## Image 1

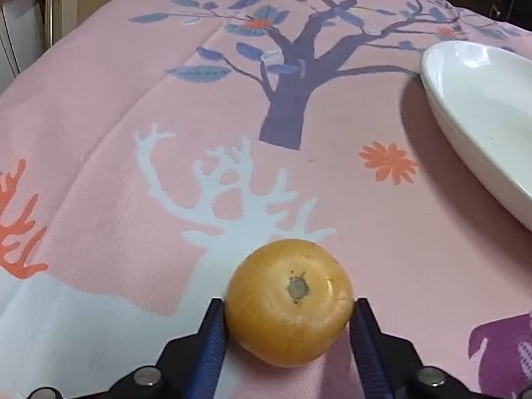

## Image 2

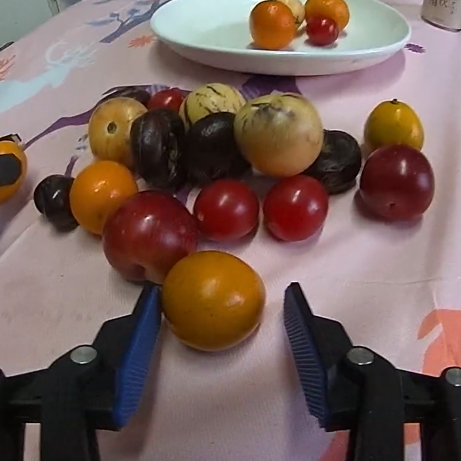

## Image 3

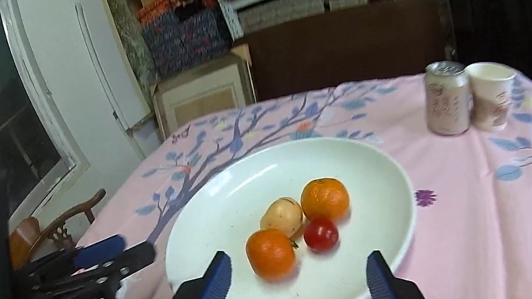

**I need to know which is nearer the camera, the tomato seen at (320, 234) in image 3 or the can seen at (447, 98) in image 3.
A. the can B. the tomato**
B

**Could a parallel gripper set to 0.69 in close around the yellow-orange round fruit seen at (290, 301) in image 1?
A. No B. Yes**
A

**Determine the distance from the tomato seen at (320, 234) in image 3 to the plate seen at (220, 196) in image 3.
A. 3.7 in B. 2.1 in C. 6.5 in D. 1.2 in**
C

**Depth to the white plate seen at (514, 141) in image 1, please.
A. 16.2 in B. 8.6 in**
B

